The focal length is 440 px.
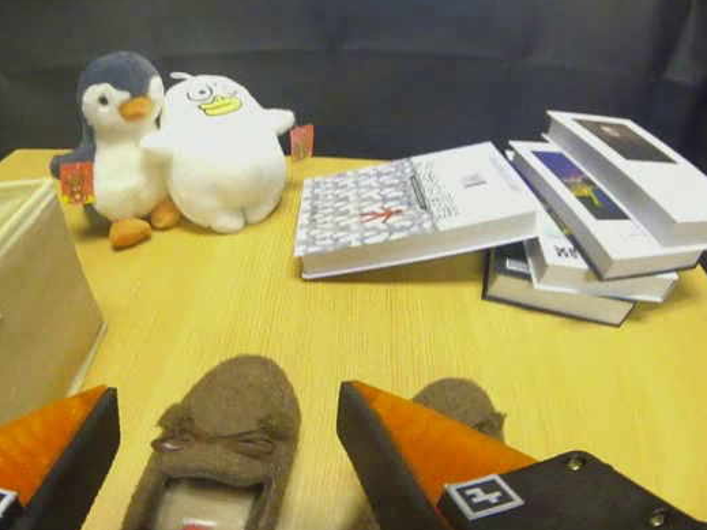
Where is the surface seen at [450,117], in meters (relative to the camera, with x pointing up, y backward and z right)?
(0.278, -0.710, 0.180)

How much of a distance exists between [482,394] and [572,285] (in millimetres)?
166

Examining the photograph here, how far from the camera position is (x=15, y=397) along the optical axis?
20.1 cm

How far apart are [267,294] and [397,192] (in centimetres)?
18.3

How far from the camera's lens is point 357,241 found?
407 millimetres

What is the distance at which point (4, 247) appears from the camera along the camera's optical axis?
0.18m

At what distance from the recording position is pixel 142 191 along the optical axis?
0.43 meters

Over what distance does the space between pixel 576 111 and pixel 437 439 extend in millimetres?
799

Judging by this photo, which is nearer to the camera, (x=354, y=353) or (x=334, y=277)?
(x=354, y=353)

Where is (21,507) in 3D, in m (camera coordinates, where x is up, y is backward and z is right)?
(-0.066, -0.060, -0.064)

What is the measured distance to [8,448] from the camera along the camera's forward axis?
0.262ft

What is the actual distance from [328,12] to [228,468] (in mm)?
674

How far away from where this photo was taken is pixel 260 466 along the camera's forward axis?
0.24 m

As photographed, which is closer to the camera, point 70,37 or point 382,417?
point 382,417

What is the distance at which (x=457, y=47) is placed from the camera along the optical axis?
0.62 m

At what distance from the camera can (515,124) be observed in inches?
28.49

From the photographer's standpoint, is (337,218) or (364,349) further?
(337,218)
